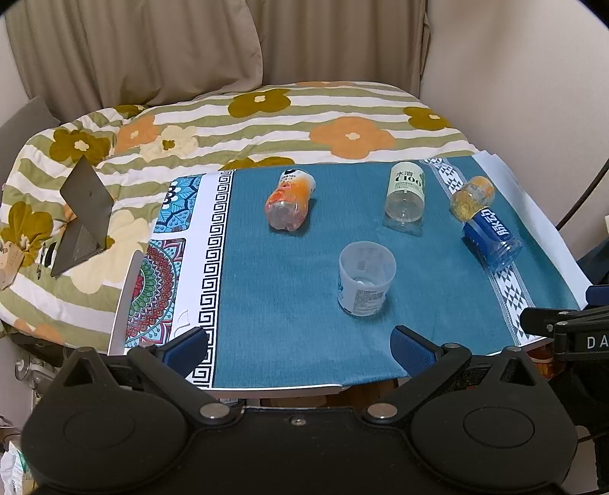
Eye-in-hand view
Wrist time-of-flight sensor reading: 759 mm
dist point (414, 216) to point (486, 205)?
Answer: 143 millimeters.
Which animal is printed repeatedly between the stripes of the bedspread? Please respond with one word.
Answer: Flowers
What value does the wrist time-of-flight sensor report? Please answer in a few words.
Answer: 759 mm
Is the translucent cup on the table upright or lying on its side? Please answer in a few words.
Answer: It is upright.
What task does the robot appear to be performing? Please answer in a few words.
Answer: Picking up tabletop items
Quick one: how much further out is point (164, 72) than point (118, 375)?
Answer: 1027 millimeters.
